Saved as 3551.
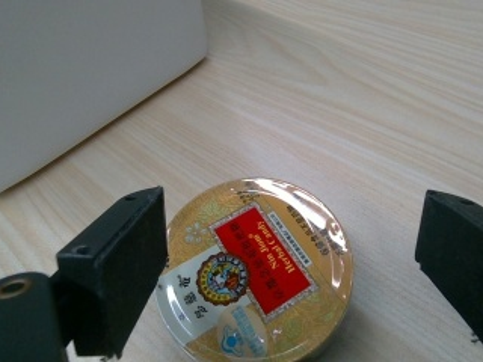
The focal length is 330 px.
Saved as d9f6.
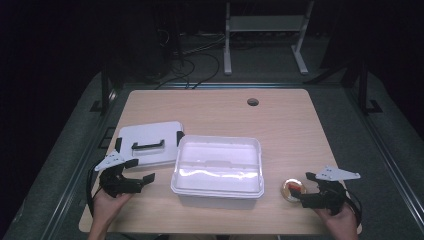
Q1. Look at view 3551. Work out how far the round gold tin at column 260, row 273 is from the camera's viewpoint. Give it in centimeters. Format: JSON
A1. {"estimate_cm": 11.0}

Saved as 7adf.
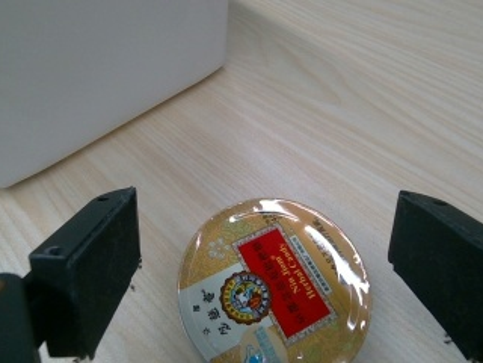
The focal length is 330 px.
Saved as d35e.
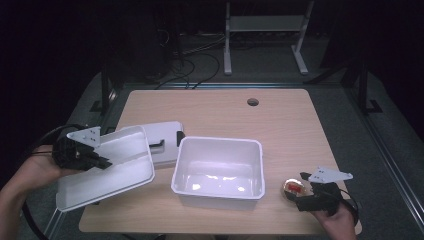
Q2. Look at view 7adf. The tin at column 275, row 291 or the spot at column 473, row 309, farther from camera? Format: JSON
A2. {"estimate": "tin at column 275, row 291"}

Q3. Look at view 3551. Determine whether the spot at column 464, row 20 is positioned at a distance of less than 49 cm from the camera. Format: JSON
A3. {"estimate": true}

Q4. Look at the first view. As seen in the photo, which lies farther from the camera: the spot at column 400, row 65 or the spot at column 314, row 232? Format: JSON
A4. {"estimate": "spot at column 400, row 65"}

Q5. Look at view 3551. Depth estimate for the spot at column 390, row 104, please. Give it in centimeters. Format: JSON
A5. {"estimate_cm": 18.2}

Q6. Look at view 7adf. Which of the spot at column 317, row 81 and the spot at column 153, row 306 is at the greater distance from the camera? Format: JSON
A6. {"estimate": "spot at column 317, row 81"}

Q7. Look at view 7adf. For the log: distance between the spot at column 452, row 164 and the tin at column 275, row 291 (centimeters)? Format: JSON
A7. {"estimate_cm": 13.2}

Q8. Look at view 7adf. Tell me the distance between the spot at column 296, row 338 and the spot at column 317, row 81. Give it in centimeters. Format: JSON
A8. {"estimate_cm": 16.2}

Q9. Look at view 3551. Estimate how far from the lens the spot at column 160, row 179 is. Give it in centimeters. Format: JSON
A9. {"estimate_cm": 16.7}

